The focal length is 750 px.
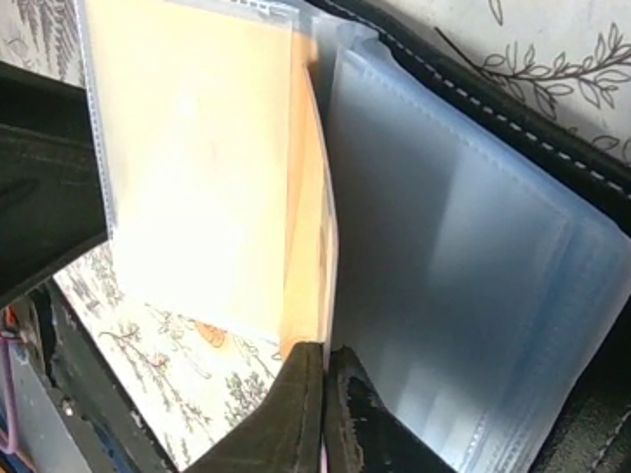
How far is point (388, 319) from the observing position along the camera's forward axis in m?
0.152

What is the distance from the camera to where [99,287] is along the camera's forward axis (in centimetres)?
34.1

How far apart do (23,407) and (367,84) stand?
1.718 feet

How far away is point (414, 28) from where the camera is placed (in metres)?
0.135

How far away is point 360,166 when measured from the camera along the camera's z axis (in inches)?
5.71

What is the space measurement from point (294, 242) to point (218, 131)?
0.094ft

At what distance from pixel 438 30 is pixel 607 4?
0.033 metres

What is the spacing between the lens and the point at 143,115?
16.8 centimetres

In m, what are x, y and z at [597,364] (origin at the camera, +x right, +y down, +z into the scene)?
(0.044, 0.020, 0.115)

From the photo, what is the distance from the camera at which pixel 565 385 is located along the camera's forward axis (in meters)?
0.120

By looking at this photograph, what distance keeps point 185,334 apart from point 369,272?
0.446 ft

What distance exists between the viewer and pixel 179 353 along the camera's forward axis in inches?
11.12

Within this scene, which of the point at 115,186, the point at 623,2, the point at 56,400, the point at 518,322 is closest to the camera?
the point at 623,2

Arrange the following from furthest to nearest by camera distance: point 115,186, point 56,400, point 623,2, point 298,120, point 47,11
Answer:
point 56,400 → point 47,11 → point 115,186 → point 298,120 → point 623,2

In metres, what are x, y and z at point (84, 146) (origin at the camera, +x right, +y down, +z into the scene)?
(-0.058, -0.022, 0.192)

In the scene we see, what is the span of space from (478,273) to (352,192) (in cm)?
3.3

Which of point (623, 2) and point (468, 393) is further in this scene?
point (468, 393)

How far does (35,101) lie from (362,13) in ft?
0.376

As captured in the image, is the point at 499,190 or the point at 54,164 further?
the point at 54,164

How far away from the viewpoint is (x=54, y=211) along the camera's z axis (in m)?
0.195

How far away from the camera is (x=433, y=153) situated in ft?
0.423

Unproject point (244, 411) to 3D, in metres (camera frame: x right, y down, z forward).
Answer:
(-0.024, 0.058, 0.249)

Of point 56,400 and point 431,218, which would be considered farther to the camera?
point 56,400
